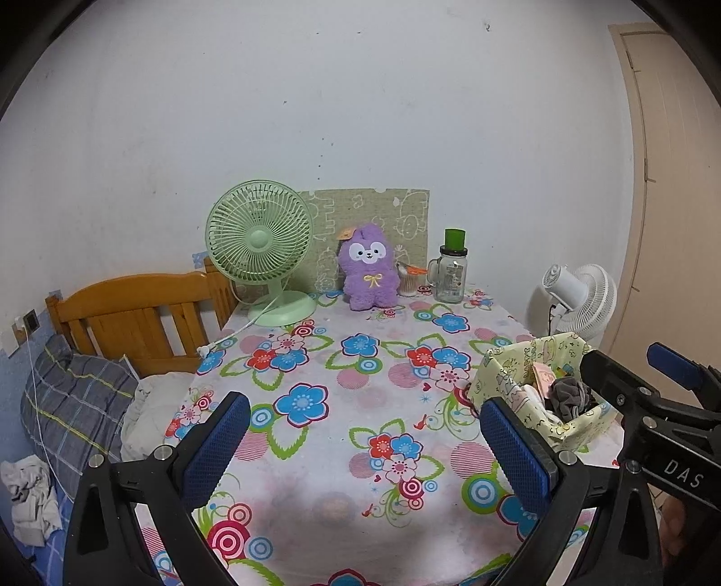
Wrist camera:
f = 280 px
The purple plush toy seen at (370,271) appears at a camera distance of 65.0 cm.
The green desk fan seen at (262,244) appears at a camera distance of 47.9 cm.
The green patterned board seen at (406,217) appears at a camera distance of 72.3 cm.
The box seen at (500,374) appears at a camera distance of 29.5 cm.
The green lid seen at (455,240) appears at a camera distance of 62.9 cm.
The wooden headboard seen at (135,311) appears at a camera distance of 67.2 cm.
